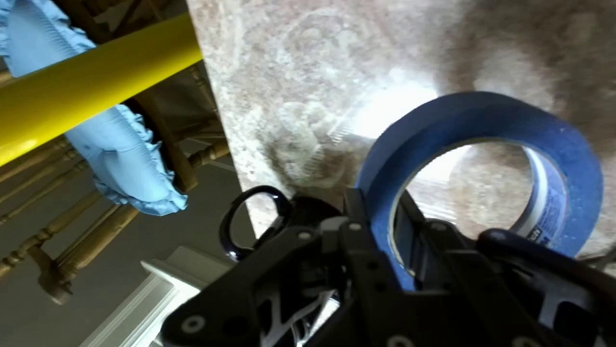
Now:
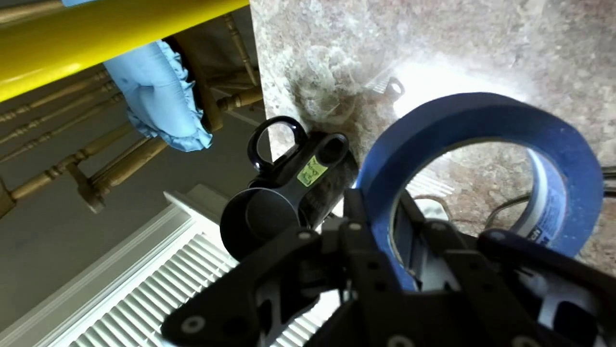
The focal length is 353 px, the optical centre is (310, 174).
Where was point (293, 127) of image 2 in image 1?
[274, 197]
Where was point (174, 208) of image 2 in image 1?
[155, 279]
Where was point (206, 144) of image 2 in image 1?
[181, 206]
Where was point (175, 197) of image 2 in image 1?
[154, 266]
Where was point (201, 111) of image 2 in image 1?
[171, 172]
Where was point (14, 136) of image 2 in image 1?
out of view
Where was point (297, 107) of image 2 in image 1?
[275, 172]
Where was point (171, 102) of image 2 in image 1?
[137, 166]
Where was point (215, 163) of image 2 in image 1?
[195, 221]
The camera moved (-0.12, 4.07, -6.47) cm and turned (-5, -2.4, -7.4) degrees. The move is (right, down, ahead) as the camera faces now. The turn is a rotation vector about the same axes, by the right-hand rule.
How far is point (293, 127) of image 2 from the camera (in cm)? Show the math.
In image 1: (274, 197)
Lens distortion: small
Without the rotation = (274, 197) rotated by (5, 2.4, 7.4) degrees = (288, 162)
Shift in y = 162 − 127 = 35 px
Pixels from centre = 162 − 174 = -12 px
Depth = (focal length × move down − pixels from centre × move ahead) ÷ shift = (353 × 4.07 − (-12) × (-6.47)) ÷ 35 = (1436.71 − 77.64) ÷ 35 = 1359.07 ÷ 35 = 38.8 cm
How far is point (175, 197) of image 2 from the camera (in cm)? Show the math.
In image 1: (154, 266)
Lens distortion: small
Without the rotation = (154, 266) rotated by (5, 2.4, 7.4) degrees = (165, 213)
Shift in y = 213 − 197 = 16 px
Pixels from centre = 213 − 174 = 39 px
Depth = (focal length × move down − pixels from centre × move ahead) ÷ shift = (353 × 4.07 − 39 × (-6.47)) ÷ 16 = (1436.71 − (-252.33)) ÷ 16 = 1689.04 ÷ 16 = 105.6 cm
